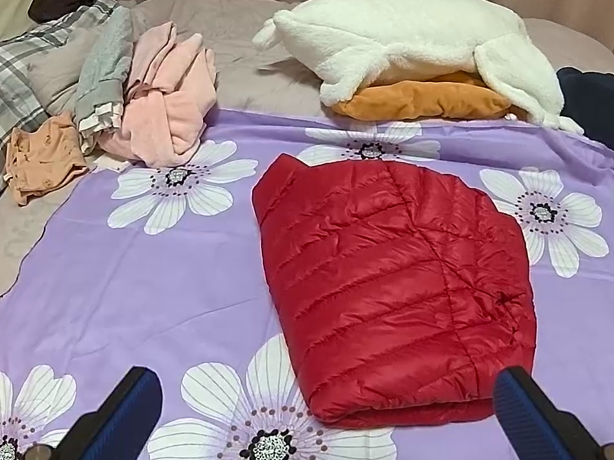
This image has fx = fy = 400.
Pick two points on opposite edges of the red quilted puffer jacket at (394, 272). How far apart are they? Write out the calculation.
True size: about 25.9 cm
Endpoints: (382, 161), (412, 423)
Size in the image = sqrt((412 - 382)^2 + (423 - 161)^2) = 264 px
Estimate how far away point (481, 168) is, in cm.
64.4
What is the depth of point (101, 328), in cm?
42.9
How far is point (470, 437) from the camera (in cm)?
35.1
